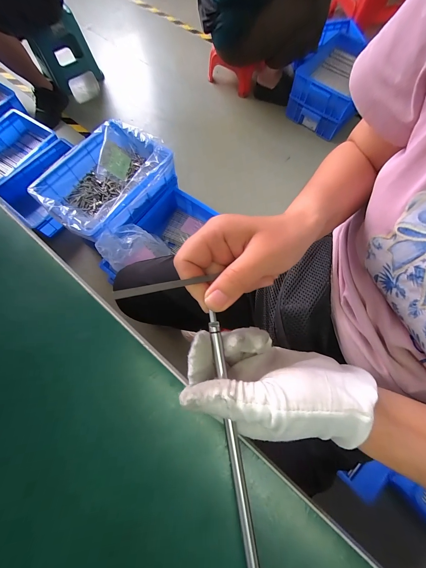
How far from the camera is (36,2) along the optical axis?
81.8 centimetres

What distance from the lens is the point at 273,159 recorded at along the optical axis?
1.450m

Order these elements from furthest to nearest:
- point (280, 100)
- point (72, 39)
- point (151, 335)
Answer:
point (280, 100) → point (72, 39) → point (151, 335)

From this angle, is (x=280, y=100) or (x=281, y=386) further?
(x=280, y=100)

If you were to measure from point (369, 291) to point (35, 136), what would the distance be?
1.441 meters

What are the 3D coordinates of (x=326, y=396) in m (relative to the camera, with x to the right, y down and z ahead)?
(0.068, 0.068, 0.140)

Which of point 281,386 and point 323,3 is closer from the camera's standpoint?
point 281,386

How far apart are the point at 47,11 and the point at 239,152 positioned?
962 mm

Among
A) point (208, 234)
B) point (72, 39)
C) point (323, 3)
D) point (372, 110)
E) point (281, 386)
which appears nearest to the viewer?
point (281, 386)

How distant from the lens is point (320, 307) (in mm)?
278

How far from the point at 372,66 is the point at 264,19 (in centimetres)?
108.5

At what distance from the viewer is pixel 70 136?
3.647ft

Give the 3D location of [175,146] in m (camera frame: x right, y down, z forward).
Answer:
(-0.203, -0.745, 1.261)

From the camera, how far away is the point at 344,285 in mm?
282

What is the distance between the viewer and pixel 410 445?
15.1 centimetres

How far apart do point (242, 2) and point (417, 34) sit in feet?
3.586

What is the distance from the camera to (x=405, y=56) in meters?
0.181

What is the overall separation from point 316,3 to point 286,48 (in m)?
0.151

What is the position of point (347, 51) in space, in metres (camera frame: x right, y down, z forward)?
(0.630, -1.085, 1.086)

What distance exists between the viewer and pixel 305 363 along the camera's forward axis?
168mm

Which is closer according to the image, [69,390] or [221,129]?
[69,390]

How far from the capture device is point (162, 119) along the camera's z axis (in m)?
1.148

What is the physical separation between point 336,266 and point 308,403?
0.213 metres
